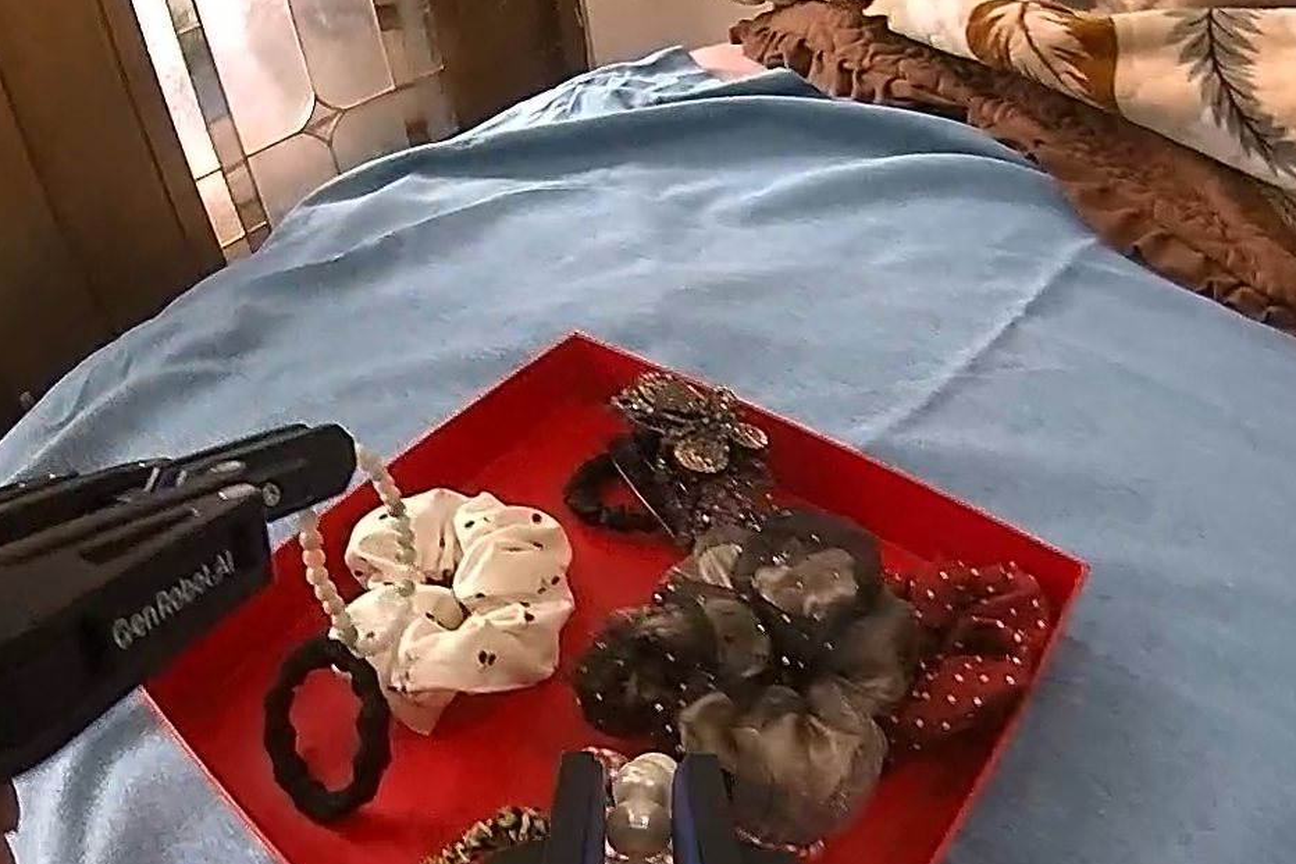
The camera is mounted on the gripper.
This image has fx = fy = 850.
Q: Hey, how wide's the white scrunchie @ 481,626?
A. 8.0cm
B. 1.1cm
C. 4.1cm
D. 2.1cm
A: A
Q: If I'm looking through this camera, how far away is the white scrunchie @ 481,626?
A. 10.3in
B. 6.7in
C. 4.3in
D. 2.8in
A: A
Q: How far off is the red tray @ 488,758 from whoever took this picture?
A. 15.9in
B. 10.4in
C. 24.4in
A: B
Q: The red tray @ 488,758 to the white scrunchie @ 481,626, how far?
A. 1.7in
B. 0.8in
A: A
